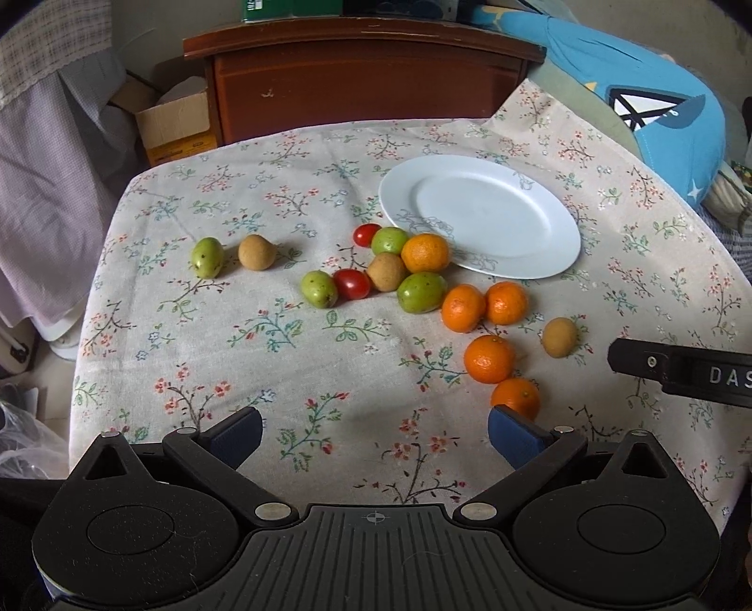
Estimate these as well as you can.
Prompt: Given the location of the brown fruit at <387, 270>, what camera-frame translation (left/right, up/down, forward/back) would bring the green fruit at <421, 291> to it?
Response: left: 0.9 inches, up: 0.6 inches, forward: 0.4 inches

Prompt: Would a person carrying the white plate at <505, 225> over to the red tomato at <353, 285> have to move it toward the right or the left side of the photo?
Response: left

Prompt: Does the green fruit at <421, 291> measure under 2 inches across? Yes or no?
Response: yes

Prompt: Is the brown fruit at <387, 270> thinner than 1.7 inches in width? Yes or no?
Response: yes

